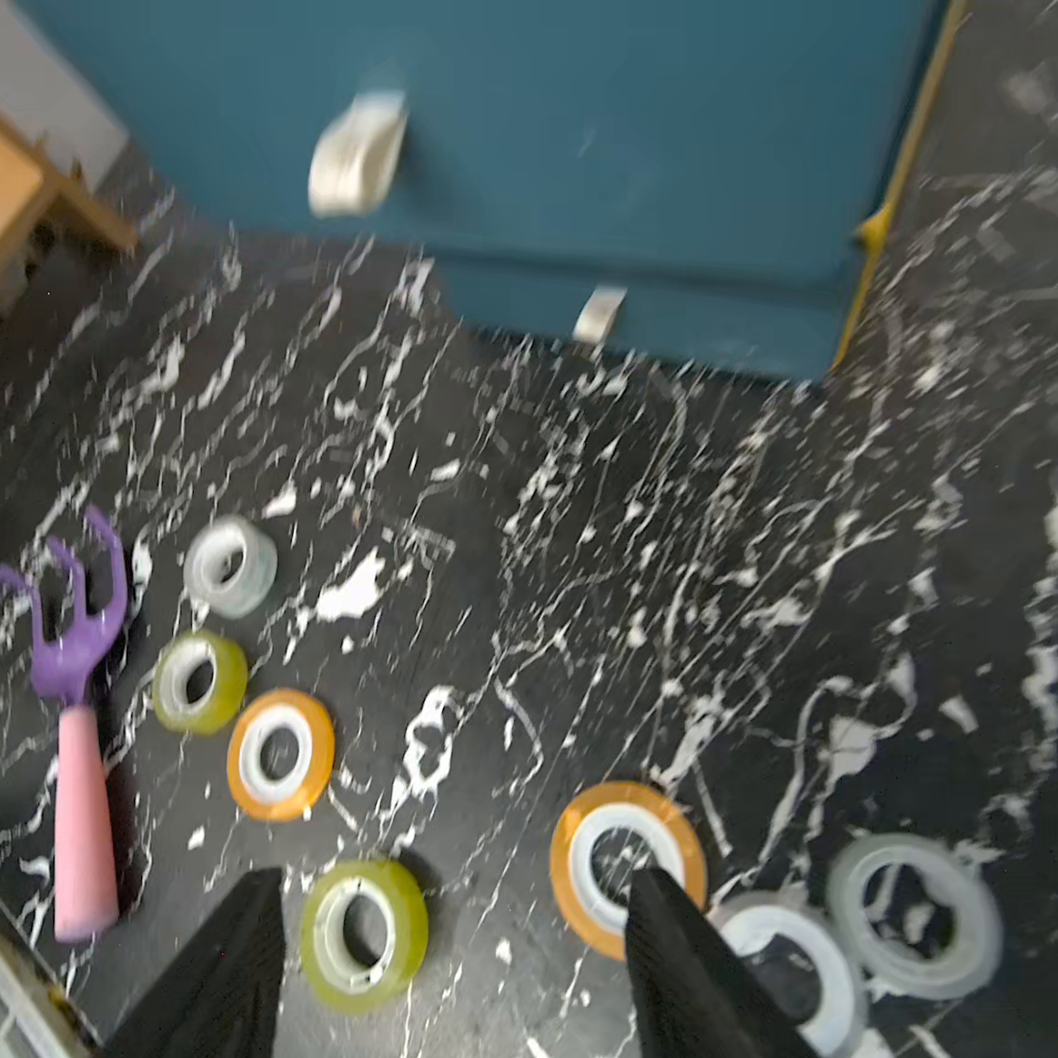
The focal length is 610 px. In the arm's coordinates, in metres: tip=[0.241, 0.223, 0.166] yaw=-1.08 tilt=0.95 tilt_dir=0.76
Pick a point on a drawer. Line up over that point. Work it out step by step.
Drawer: at (630, 132)
Going straight down, the gripper lands at: (601, 878)
Offset right in the picture ~ 0.041 m
Offset up in the picture ~ 0.112 m
Picture right, in the arm's axes = (cos(yaw), sin(yaw)) = (cos(-1.08), sin(-1.08)) = (0.471, -0.882)
Picture up, in the arm's axes = (-sin(yaw), cos(yaw)) = (0.882, 0.471)
Move = offset right * picture right + offset up * picture up = 0.041 * (0.471, -0.882) + 0.112 * (0.882, 0.471) = (0.118, 0.017) m
Target = tip + move = (0.241, 0.223) + (0.118, 0.017) = (0.359, 0.240) m
Distance to move = sqrt(0.118**2 + 0.017**2) = 0.119 m
Lined up to begin with (within 0.02 m)? 0.119 >= 0.02, so no
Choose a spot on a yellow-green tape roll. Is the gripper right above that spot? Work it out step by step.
Yellow-green tape roll: at (351, 985)
Going straight down, the gripper lands at: (601, 878)
Offset right in the picture ~ -0.096 m
Offset up in the picture ~ -0.035 m
Picture right, in the arm's axes = (cos(yaw), sin(yaw)) = (cos(-1.08), sin(-1.08)) = (0.471, -0.882)
Picture up, in the arm's axes = (-sin(yaw), cos(yaw)) = (0.882, 0.471)
Move = offset right * picture right + offset up * picture up = -0.096 * (0.471, -0.882) + (-0.035) * (0.882, 0.471) = (-0.076, 0.068) m
Target = tip + move = (0.241, 0.223) + (-0.076, 0.068) = (0.165, 0.291) m
Distance to move = sqrt((-0.076)**2 + 0.068**2) = 0.102 m
Lined up (within 0.02 m)? 0.102 >= 0.02, so no
